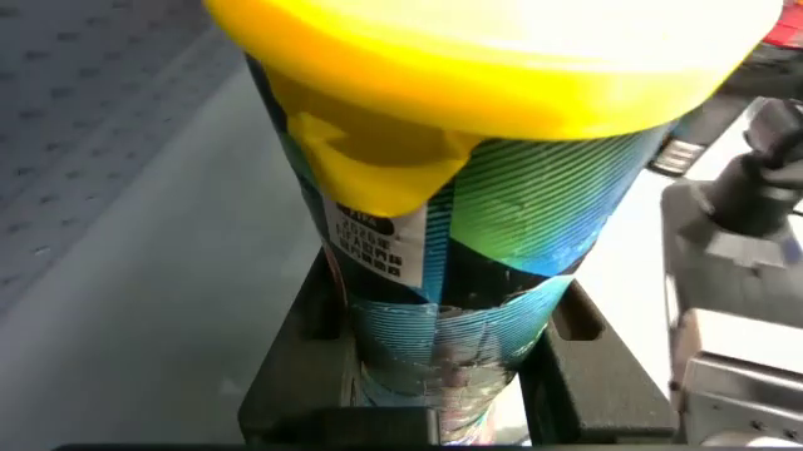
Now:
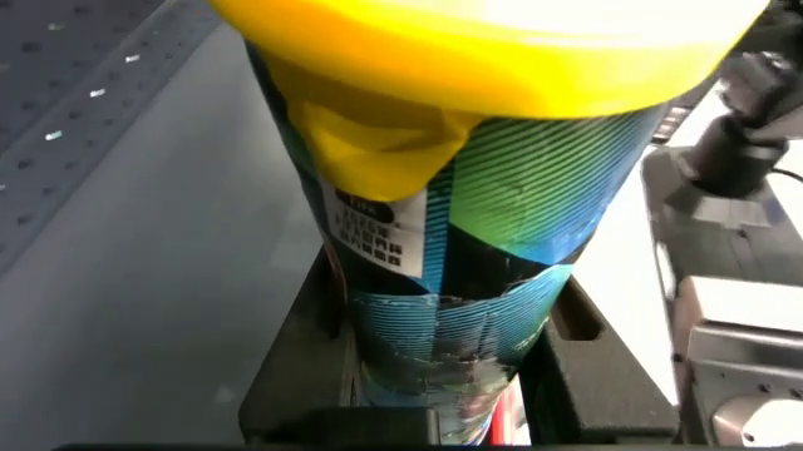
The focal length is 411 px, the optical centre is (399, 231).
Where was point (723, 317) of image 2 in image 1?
[723, 351]
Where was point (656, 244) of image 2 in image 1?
[666, 276]
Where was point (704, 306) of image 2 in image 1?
[704, 338]
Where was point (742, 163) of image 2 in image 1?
[758, 202]
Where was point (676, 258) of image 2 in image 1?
[684, 292]
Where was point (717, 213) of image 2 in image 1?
[730, 249]
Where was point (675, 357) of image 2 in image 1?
[672, 385]
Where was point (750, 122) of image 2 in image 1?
[768, 162]
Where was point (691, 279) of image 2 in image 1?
[695, 311]
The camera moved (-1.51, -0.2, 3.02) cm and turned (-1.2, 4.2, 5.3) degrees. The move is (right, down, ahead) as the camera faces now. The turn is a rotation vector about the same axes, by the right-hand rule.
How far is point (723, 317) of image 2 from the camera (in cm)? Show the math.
Same point in image 1: (723, 351)
Lens distortion: small
With the camera's turn undone = (723, 351) rotated by (1.2, -4.2, -5.3) degrees = (684, 308)
Parallax in x = 684 − 723 = -39 px
Pixels from centre = 684 − 399 = 285 px
Depth = (focal length × move right − pixels from centre × move ahead) ÷ parallax = (411 × (-1.51) − 285 × 3.02) ÷ (-39) = (-620.61 − 860.7) ÷ (-39) = -1481.31 ÷ (-39) = 38.0 cm
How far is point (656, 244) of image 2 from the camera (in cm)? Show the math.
Same point in image 1: (666, 276)
Lens distortion: small
With the camera's turn undone = (666, 276) rotated by (1.2, -4.2, -5.3) degrees = (627, 243)
Parallax in x = 627 − 656 = -29 px
Pixels from centre = 627 − 399 = 228 px
Depth = (focal length × move right − pixels from centre × move ahead) ÷ parallax = (411 × (-1.51) − 228 × 3.02) ÷ (-29) = (-620.61 − 688.56) ÷ (-29) = -1309.17 ÷ (-29) = 45.1 cm
